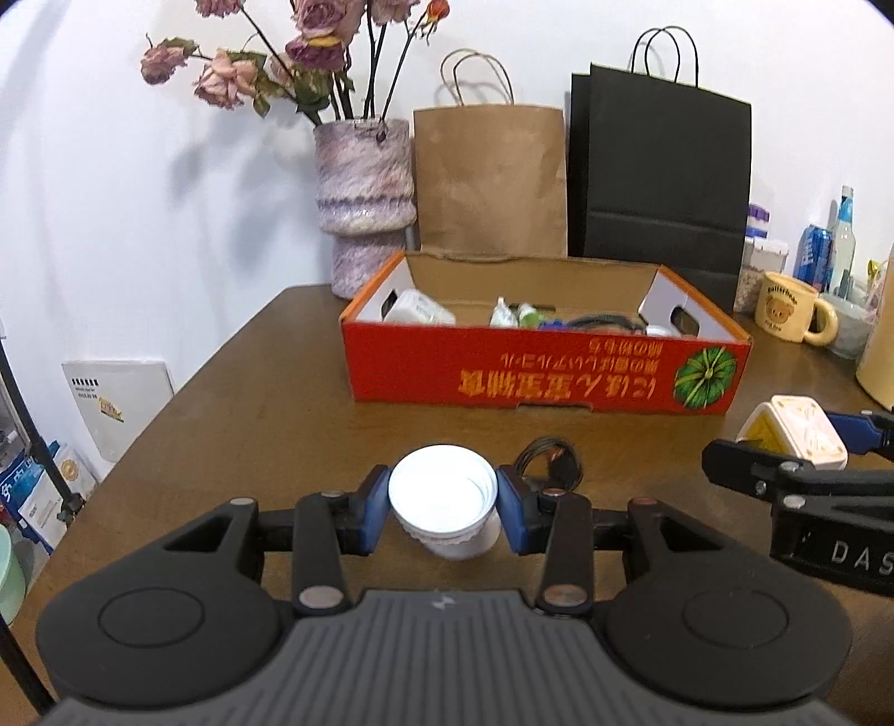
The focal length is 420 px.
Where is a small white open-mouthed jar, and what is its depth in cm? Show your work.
Location: (442, 503)
Opposite edges: (392, 507), (496, 498)
Size in pixels = sqrt((496 - 392)**2 + (507 - 498)**2) = 104 px
True size ~ 3.5 cm
Distance from the camera = focal length * true size / size in pixels = 420 * 3.5 / 104 = 14.1 cm
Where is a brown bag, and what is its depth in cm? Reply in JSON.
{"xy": [492, 179], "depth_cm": 51.6}
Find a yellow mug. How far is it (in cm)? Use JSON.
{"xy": [791, 307], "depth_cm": 43.4}
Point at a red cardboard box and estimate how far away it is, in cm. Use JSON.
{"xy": [537, 375], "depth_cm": 30.8}
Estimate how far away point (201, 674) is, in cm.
3.6
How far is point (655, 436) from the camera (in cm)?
29.0
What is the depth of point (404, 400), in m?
0.334
